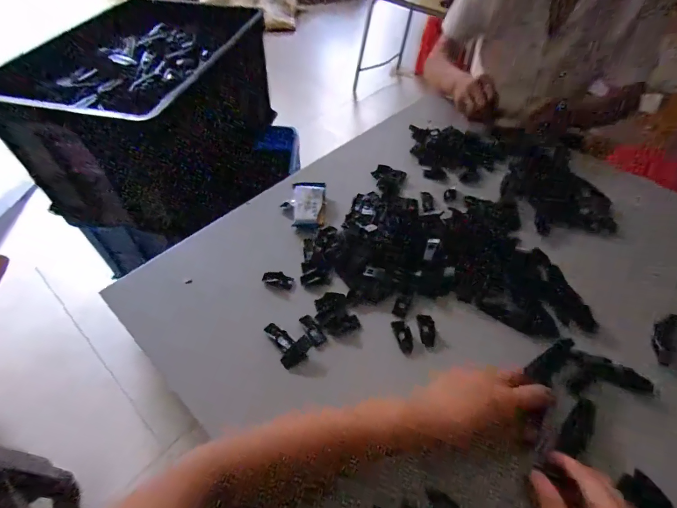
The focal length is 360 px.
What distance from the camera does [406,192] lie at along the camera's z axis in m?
0.572

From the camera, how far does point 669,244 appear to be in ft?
1.447

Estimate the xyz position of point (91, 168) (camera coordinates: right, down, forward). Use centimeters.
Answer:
(-48.5, -16.7, 69.8)

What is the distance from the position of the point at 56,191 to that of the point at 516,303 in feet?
2.738

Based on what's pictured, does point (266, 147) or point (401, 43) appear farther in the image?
point (401, 43)

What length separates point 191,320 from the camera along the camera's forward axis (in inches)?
17.81

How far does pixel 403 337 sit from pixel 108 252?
28.39 inches

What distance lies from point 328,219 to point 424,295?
0.591 ft

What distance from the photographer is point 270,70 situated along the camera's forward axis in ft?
8.446

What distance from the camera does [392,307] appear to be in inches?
17.41

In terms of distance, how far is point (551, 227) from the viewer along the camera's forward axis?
53.2 cm

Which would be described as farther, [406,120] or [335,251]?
[406,120]

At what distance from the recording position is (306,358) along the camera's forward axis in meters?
0.404

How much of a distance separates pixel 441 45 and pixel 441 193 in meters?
0.470

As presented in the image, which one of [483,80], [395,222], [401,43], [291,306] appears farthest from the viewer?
[401,43]

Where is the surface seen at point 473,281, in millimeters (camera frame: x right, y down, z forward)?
(171, 35, 452)

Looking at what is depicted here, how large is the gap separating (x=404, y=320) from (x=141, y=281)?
33.0cm

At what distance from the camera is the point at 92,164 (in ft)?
2.276

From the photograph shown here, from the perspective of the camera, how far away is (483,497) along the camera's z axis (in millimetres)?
313

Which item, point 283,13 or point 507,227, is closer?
point 507,227

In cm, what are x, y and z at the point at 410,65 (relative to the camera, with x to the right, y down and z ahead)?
(37.1, -97.2, 183.9)

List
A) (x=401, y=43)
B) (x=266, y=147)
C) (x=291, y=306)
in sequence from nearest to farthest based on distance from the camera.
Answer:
(x=291, y=306), (x=266, y=147), (x=401, y=43)

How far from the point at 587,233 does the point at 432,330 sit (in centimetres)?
28.6
